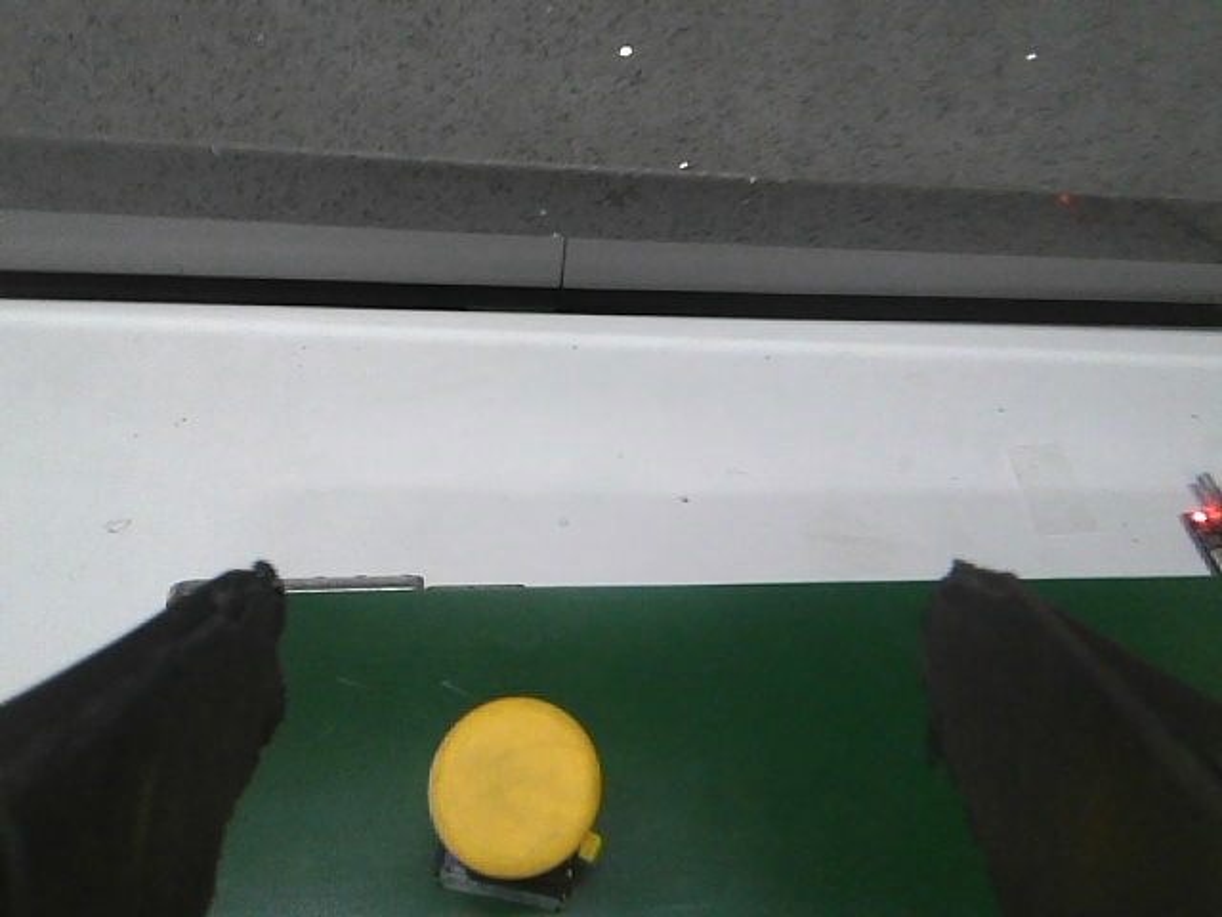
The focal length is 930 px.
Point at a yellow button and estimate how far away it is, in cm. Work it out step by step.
Pixel: (516, 778)
Opposite edges: (430, 788), (600, 788)
Size in pixels = 600 - 430 = 170 px
Actual size ≈ 3.9 cm
Depth = focal length * actual size / size in pixels = 930 * 3.9 / 170 = 21.3 cm
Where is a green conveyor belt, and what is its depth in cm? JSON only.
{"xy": [753, 715], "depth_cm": 29.3}
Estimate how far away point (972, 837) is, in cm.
27.9
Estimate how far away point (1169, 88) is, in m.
0.46
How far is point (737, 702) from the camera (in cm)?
29.5
